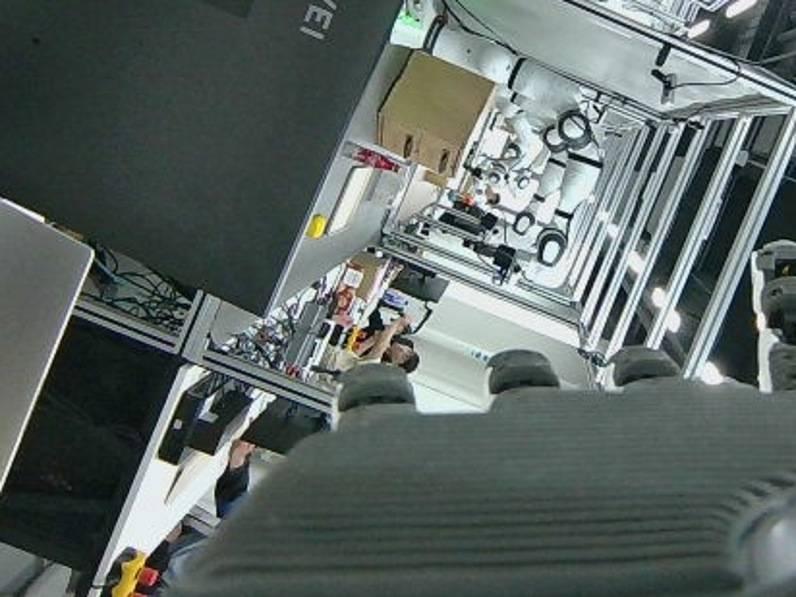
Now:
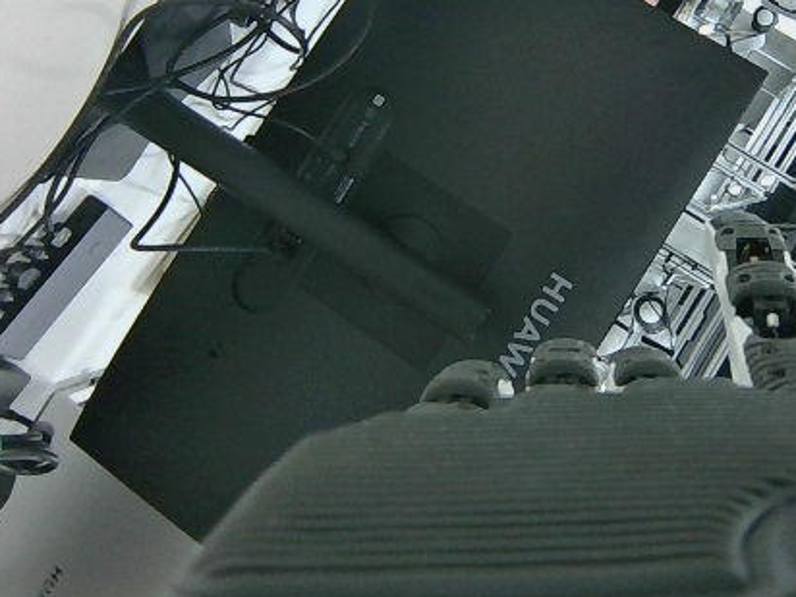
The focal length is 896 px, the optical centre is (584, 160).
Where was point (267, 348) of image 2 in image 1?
[90, 27]
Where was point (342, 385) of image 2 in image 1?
[169, 48]
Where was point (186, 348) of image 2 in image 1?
[12, 44]
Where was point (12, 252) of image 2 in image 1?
out of view
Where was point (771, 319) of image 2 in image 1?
on the gripper
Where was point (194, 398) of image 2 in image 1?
[29, 91]
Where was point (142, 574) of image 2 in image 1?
[36, 308]
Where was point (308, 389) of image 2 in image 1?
[136, 58]
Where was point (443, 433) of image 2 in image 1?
on the gripper
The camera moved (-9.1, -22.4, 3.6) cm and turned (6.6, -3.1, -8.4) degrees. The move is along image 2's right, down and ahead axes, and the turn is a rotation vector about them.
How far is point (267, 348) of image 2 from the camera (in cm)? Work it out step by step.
Same point in image 1: (90, 27)
Lens distortion: small
Corrected for the turn = (90, 27) rotated by (-6.6, 3.1, 8.4) degrees = (174, 69)
Disparity in y = 69 - 348 = -279 px
Pixels from centre = 69 - 160 = -91 px
Depth = (focal length * move down - pixels from centre * move ahead) / disparity = (896 * (-22.4) - (-91) * 3.6) / (-279) = (-20070.4 - (-327.6)) / (-279) = -19742.8 / (-279) = 70.8 cm
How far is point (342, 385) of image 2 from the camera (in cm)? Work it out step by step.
Same point in image 1: (169, 48)
Lens distortion: small
Corrected for the turn = (169, 48) rotated by (-6.6, 3.1, 8.4) degrees = (243, 99)
Disparity in y = 99 - 385 = -286 px
Pixels from centre = 99 - 160 = -61 px
Depth = (focal length * move down - pixels from centre * move ahead) / disparity = (896 * (-22.4) - (-61) * 3.6) / (-286) = (-20070.4 - (-219.6)) / (-286) = -19850.8 / (-286) = 69.4 cm
